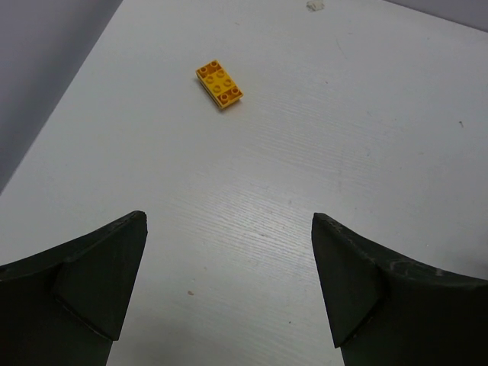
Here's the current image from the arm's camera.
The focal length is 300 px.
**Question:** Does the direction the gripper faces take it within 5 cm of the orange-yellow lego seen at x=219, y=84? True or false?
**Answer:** False.

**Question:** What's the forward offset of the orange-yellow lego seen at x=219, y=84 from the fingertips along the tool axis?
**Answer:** 258 mm.

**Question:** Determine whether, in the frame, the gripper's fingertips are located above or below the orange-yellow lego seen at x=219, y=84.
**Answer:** Below.

